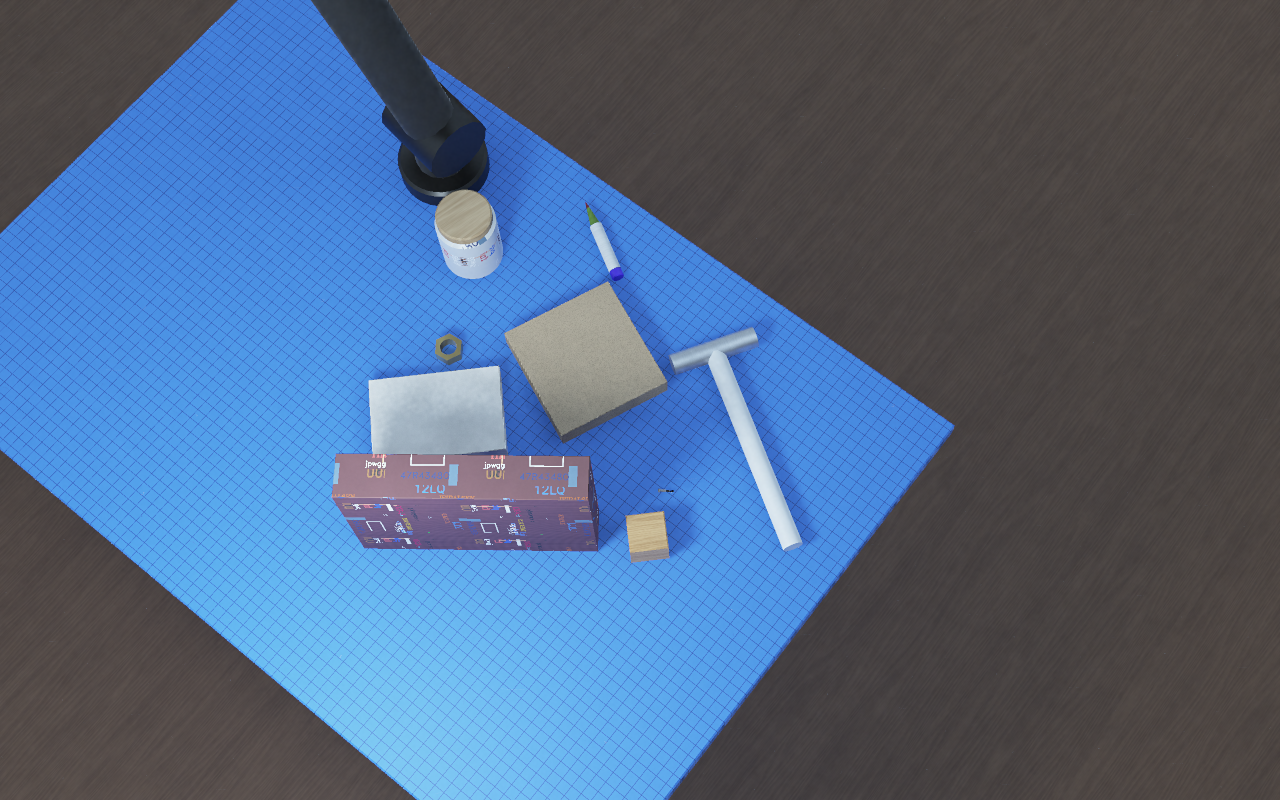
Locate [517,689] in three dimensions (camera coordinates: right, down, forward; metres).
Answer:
(-0.143, 0.338, 1.979)

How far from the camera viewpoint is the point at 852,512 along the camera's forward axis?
6.709ft

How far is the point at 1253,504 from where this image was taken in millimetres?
2690

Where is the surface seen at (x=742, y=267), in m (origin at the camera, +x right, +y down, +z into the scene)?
(0.173, -0.224, 2.866)

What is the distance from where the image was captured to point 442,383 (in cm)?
209.2

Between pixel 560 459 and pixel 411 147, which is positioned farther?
pixel 411 147

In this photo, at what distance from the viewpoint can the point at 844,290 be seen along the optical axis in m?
2.845

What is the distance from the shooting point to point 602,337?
82.87 inches

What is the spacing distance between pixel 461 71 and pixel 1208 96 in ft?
4.311

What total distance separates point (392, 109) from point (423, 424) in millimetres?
381

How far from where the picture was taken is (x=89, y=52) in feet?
10.035

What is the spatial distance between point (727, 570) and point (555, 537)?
212 millimetres

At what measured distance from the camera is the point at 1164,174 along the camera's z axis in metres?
2.907

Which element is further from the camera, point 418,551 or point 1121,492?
point 1121,492

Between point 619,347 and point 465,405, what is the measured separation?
20.3cm

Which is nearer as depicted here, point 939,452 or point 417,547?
point 417,547

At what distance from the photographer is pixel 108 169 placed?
2246 millimetres
